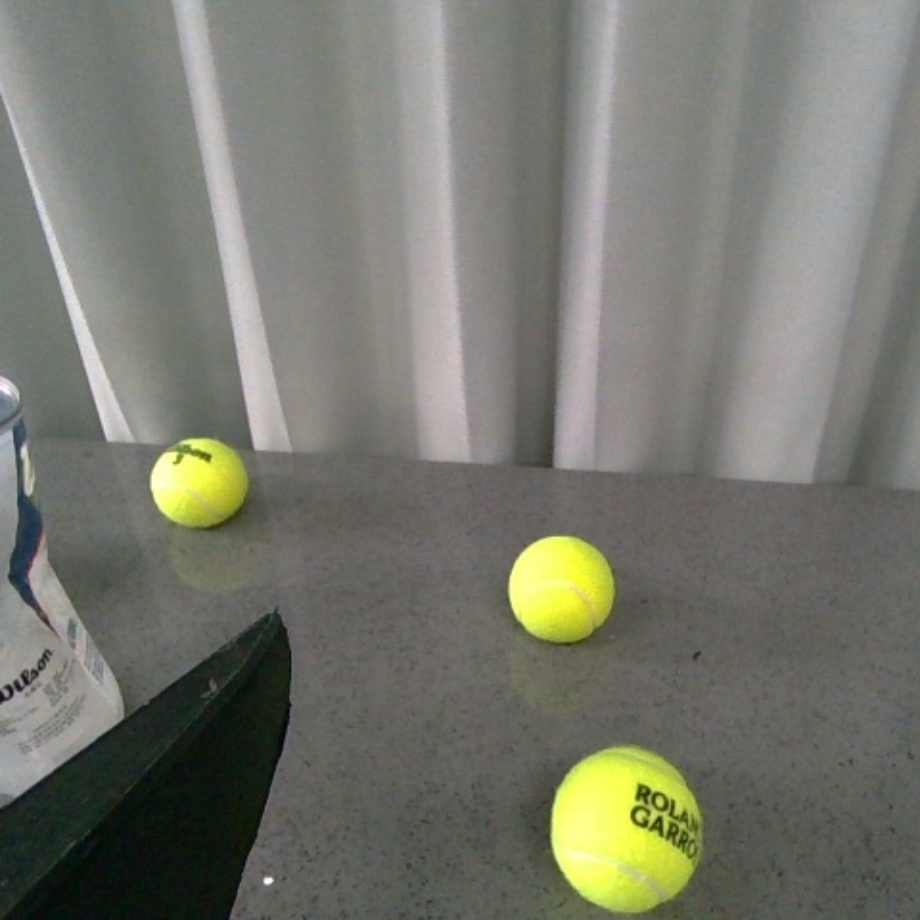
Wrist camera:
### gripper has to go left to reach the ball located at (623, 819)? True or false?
False

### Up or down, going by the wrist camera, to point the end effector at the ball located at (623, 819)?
Down

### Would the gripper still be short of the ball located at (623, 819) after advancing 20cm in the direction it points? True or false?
False

